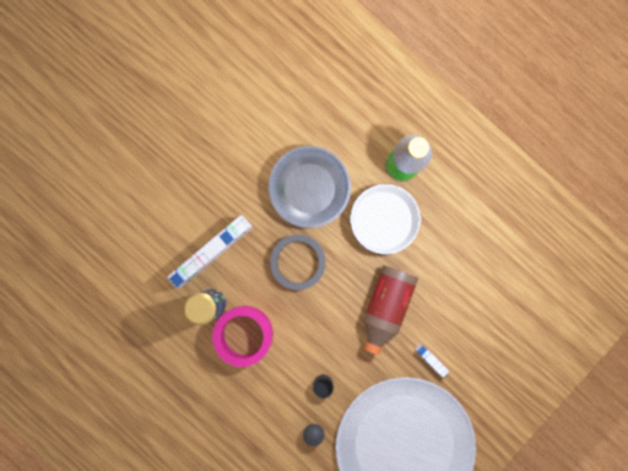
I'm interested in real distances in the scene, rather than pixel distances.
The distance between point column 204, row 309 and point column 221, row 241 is 5.5 in.
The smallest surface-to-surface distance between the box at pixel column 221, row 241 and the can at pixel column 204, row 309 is 1.3 in.
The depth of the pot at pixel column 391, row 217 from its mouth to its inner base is 1.9 in.
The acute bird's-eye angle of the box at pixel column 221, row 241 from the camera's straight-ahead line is 50°.
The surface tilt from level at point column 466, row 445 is 27°.
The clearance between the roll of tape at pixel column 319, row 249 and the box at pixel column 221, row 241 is 2.2 in.
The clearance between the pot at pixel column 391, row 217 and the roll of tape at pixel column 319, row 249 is 2.6 in.
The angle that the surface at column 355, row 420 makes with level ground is 21°.
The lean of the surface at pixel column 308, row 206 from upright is 89°.
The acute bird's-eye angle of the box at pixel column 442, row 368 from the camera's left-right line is 45°.
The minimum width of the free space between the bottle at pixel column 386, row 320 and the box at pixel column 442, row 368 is 1.9 in.
